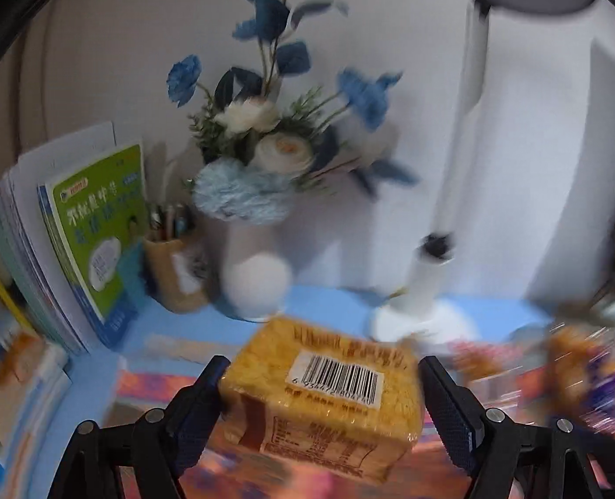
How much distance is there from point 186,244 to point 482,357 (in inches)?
15.55

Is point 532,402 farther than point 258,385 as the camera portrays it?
Yes

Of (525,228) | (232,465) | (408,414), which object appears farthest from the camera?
(525,228)

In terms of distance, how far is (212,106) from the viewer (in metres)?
0.26

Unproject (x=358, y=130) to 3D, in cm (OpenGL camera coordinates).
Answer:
(6.2, 15.3, -31.3)

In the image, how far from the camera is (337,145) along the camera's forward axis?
0.28 meters

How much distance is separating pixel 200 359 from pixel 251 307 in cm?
9.8

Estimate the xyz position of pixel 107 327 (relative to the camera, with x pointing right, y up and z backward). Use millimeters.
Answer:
(-281, -96, -288)

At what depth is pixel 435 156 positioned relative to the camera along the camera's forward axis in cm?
31.8

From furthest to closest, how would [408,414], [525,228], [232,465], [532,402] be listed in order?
[525,228] → [532,402] → [232,465] → [408,414]

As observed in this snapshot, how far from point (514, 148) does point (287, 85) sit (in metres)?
0.32

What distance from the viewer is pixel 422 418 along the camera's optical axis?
7.3 centimetres

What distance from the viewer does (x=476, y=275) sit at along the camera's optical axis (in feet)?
1.32

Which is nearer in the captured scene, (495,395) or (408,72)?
(495,395)

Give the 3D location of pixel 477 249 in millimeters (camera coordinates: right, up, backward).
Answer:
(274, 8, -376)

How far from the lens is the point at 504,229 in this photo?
0.35m

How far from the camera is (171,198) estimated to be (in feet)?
1.24

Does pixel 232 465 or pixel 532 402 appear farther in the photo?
pixel 532 402

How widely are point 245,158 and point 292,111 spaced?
72 millimetres

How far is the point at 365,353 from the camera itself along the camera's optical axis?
3.81 inches

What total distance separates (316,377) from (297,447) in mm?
28

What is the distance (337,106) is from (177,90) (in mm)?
189

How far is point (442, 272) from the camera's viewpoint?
0.32 m
